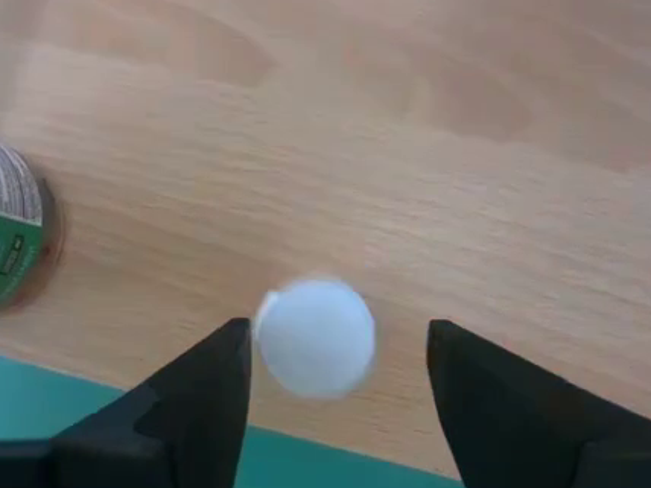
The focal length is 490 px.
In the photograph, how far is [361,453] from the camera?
0.534 feet

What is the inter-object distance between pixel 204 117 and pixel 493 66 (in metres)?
0.10

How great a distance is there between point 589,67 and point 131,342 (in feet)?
0.61

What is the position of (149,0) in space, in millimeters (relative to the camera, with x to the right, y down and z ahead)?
(-66, -91, 180)

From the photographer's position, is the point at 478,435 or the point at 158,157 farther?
the point at 158,157

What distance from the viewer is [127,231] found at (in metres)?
0.17

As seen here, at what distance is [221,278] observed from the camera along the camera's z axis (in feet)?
0.55

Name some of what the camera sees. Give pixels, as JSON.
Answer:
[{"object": "small white-capped bottle", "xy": [318, 336]}]

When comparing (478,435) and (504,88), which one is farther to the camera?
(504,88)

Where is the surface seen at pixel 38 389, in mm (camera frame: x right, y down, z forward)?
(-104, 53, 170)

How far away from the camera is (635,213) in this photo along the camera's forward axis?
174 millimetres

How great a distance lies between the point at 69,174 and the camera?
17.2 centimetres

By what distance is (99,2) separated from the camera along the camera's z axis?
0.591 ft

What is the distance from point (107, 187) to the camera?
0.17 meters

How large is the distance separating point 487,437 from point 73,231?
5.91 inches

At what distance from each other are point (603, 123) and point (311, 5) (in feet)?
0.37

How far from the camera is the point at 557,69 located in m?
0.18
